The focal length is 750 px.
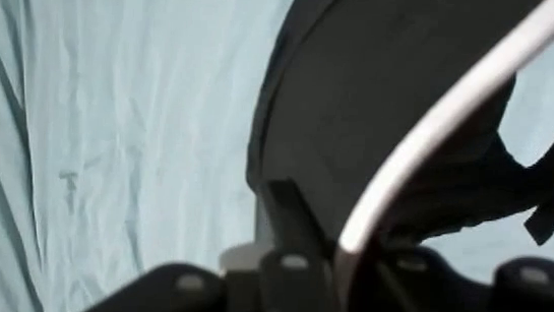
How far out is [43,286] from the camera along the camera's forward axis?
1.100m

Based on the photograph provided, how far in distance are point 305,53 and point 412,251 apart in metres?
0.056

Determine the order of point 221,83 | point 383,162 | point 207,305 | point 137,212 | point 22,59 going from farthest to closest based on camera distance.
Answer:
point 22,59 > point 137,212 > point 221,83 > point 383,162 > point 207,305

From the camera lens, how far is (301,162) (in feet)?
0.522

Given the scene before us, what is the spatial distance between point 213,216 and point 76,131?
341mm

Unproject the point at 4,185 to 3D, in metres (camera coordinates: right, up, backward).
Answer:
(-0.431, -0.047, -1.137)

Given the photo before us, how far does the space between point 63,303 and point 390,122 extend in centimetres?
98.7

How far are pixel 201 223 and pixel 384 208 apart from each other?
67.3cm

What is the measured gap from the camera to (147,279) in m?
0.118

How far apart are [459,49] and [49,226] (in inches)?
40.23

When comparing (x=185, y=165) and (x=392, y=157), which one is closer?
(x=392, y=157)

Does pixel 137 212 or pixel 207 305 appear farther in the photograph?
pixel 137 212

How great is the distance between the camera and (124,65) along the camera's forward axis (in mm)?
940

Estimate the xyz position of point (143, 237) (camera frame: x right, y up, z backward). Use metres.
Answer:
(-0.161, -0.098, -0.886)

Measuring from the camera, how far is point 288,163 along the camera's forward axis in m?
0.164

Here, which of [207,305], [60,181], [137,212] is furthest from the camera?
[60,181]

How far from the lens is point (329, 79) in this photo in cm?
16.1

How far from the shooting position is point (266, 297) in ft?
0.380

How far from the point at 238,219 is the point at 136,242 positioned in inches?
8.16

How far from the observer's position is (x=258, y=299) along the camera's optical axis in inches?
4.70

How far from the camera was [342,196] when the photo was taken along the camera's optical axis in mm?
146

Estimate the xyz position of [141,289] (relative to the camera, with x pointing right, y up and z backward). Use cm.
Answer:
(-2.2, -2.1, -11.7)
